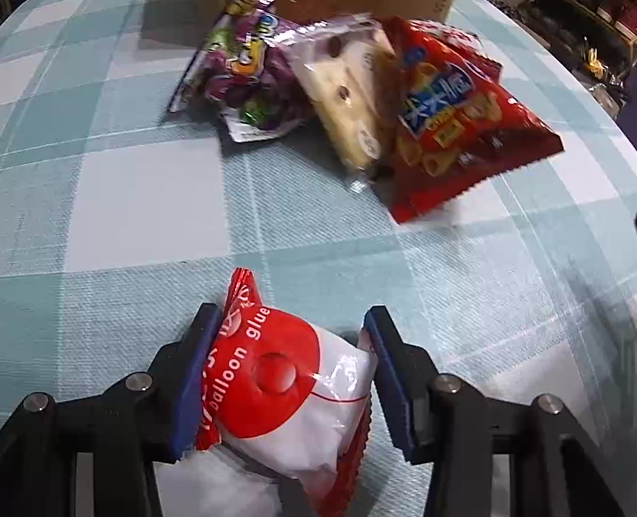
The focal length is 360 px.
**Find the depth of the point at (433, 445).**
7.0 cm.

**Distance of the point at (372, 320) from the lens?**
11.7 cm.

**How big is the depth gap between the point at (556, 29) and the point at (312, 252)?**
116.4 cm.

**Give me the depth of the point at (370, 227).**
19.3 cm.

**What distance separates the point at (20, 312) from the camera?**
13.3 cm.

